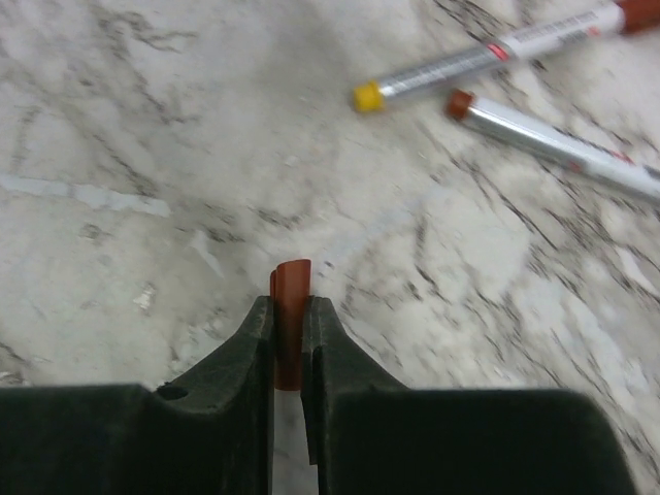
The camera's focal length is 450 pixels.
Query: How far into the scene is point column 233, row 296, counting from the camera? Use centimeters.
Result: about 15.4 centimeters
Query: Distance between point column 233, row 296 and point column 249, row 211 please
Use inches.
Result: about 1.2 inches
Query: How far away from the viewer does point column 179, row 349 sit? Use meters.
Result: about 0.151 meters
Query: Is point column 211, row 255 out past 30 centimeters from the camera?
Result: no
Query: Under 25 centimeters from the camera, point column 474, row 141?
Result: yes
